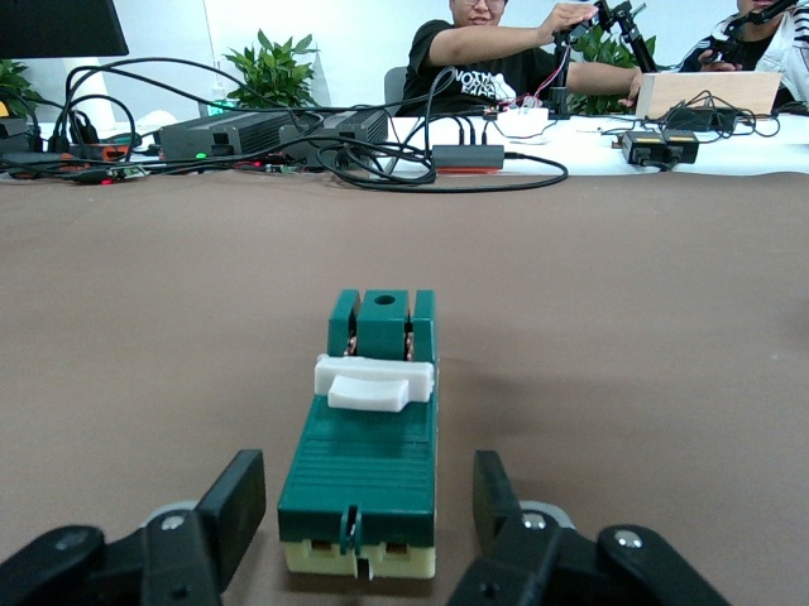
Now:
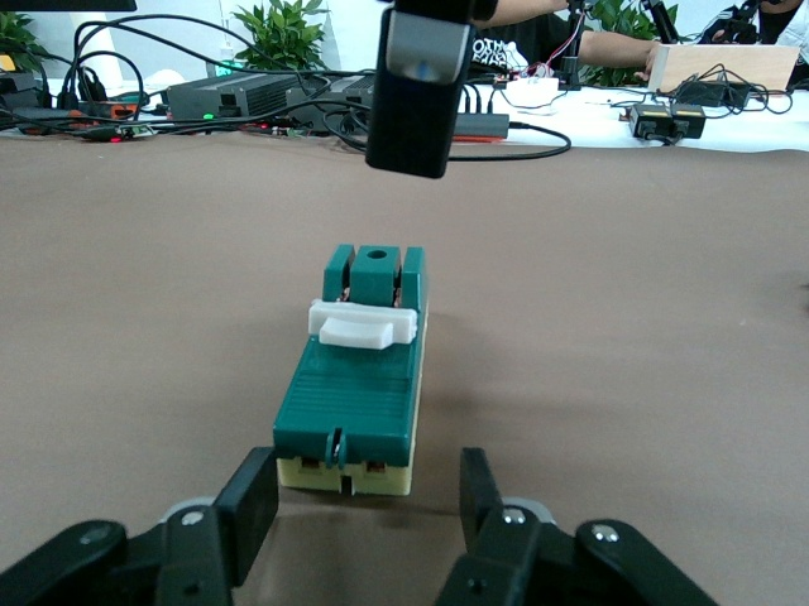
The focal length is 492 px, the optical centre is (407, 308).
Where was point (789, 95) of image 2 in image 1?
[775, 118]
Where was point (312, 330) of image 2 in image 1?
[319, 390]
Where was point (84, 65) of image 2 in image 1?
[75, 108]
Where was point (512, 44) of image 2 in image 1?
[500, 76]
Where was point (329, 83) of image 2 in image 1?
[322, 120]
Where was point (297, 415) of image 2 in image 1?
[305, 491]
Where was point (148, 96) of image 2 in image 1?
[140, 137]
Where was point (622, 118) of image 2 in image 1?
[614, 145]
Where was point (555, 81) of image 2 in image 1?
[545, 111]
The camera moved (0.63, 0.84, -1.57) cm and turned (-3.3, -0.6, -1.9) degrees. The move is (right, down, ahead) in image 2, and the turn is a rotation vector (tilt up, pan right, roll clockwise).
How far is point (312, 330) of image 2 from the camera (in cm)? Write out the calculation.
Match in image 1: (319, 390)
Lens distortion: small
With the camera's turn undone = (319, 390) rotated by (3.3, 0.6, 1.9) degrees = (323, 358)
Shift in y = 358 - 330 = 28 px
Pixels from centre = 358 - 308 = 50 px
Depth = (focal length · move down - pixels from centre · move ahead) / shift = (492 · 0.84 - 50 · (-1.57)) / 28 = (413.28 - (-78.5)) / 28 = 491.78 / 28 = 17.6 cm
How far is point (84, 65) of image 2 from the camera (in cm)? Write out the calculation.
Match in image 1: (75, 108)
Lens distortion: small
With the camera's turn undone = (75, 108) rotated by (3.3, 0.6, 1.9) degrees = (81, 65)
Shift in x = 81 - 84 = -3 px, too small to triangulate
Depth by eye ≈ 73.0 cm
